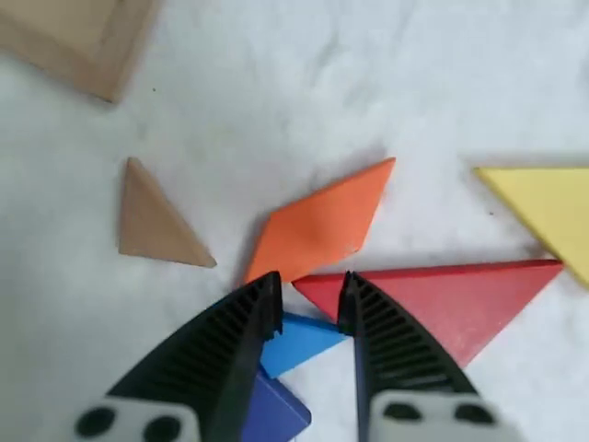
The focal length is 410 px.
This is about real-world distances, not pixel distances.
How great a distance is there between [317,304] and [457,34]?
10.4 cm

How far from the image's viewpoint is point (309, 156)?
0.15 meters

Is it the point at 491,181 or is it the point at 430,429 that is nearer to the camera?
the point at 430,429

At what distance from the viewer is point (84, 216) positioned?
15.4 centimetres

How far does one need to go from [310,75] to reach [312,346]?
96mm

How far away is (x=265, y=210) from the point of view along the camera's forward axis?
0.15m

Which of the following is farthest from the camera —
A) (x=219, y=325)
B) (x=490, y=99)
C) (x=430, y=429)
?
(x=490, y=99)

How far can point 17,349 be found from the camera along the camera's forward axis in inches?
6.39

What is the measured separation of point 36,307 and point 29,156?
57 mm

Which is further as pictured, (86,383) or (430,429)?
(86,383)

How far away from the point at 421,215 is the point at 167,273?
9.6 cm

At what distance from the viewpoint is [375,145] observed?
14.7cm

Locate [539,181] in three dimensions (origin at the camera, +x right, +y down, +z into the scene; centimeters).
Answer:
(8.1, -1.4, 14.4)

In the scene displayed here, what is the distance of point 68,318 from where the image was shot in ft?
0.53

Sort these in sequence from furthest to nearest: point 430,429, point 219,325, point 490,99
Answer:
1. point 490,99
2. point 219,325
3. point 430,429

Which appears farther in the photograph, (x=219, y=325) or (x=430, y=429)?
(x=219, y=325)

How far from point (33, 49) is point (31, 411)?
0.14 m

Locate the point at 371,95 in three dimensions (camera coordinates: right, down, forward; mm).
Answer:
(23, -44, 144)

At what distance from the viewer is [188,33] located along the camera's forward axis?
0.467ft

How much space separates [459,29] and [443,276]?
0.09m

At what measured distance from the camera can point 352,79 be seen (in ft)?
0.47

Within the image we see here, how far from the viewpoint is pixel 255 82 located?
14.4 cm

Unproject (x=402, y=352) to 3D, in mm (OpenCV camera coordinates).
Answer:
(22, 29, 93)
